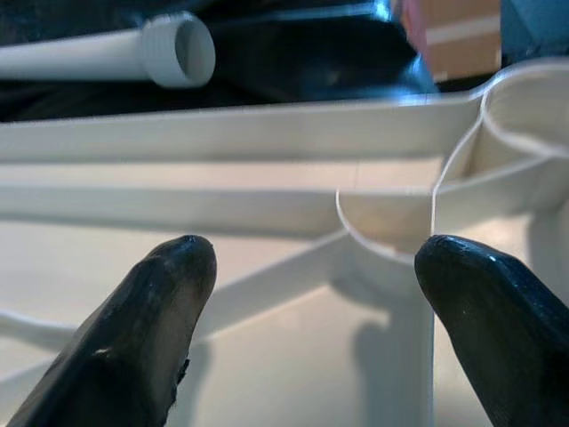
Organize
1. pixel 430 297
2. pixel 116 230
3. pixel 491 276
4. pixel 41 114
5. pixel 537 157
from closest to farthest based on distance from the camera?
pixel 491 276 < pixel 430 297 < pixel 537 157 < pixel 116 230 < pixel 41 114

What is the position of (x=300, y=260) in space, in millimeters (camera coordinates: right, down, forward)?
(5, 18, 142)

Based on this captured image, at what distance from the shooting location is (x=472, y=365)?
7.9 cm

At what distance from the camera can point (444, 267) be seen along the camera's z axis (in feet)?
0.286

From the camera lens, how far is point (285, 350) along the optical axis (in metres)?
0.134

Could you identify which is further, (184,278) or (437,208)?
(437,208)

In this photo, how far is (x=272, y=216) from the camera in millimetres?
167

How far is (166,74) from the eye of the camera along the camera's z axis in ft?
0.874

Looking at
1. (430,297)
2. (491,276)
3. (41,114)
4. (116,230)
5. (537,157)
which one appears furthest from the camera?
(41,114)

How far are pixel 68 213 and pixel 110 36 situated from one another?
153 millimetres

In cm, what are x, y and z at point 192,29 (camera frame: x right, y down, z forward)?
(-6.7, -13.0, 25.5)

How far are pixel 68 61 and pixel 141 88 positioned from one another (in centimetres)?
7.5

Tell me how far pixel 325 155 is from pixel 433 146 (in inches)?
2.09

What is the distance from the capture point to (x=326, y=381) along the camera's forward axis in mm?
123

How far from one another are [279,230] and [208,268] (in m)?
0.073

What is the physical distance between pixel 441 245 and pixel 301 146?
117 millimetres

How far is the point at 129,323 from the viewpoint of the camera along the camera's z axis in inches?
2.41

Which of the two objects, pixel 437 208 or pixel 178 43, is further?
pixel 178 43

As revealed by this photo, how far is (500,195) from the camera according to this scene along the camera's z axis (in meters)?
0.142

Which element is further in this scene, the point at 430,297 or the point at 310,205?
the point at 310,205

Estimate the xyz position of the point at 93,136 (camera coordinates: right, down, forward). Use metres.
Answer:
(-0.122, -0.048, 0.226)

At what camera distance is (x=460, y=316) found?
0.085m

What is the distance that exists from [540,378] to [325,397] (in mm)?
76
